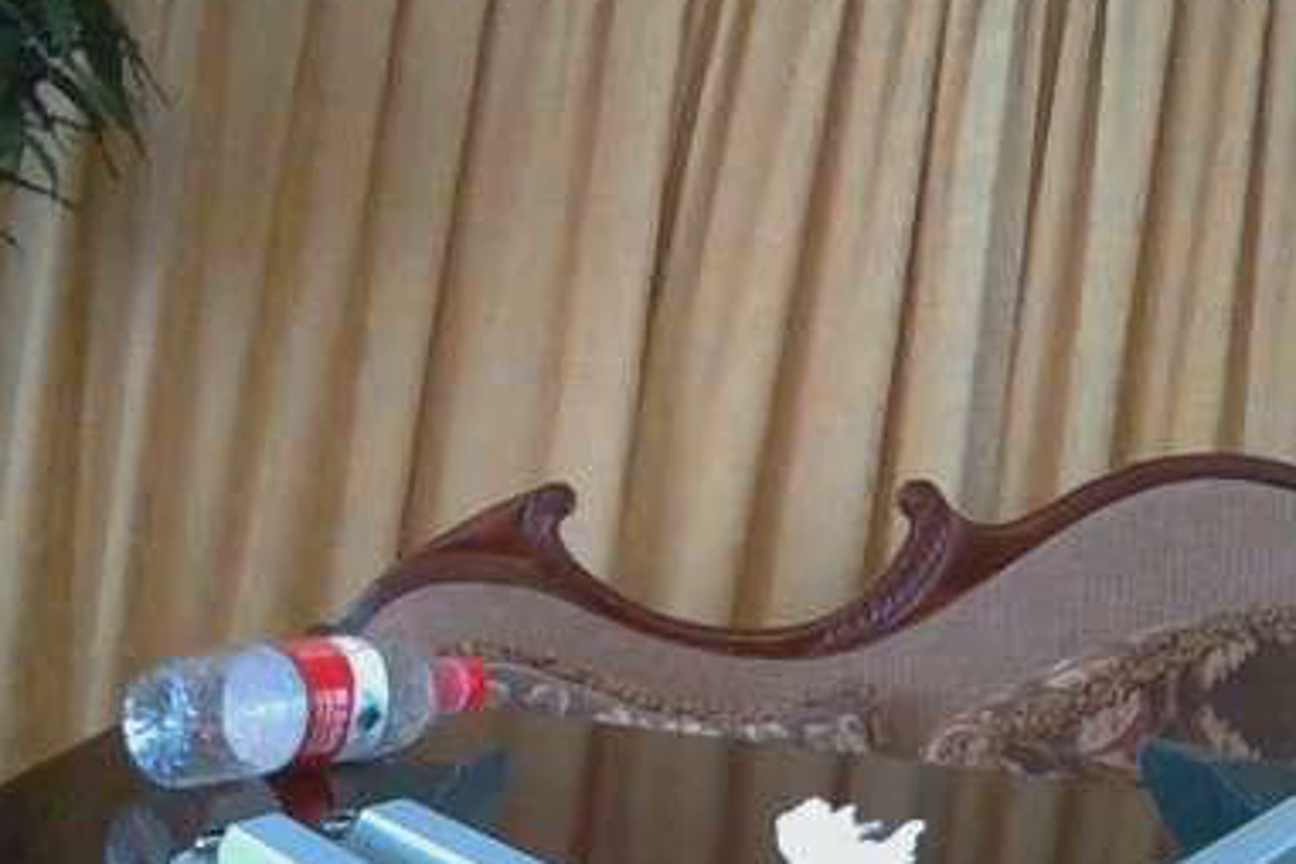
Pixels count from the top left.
For my lab report, what is the width of the bottle at <314, 702>? 2.4 in
Compute the depth of the bottle at <314, 702> in camera coordinates. It's roughly 25.8 in from the lens.
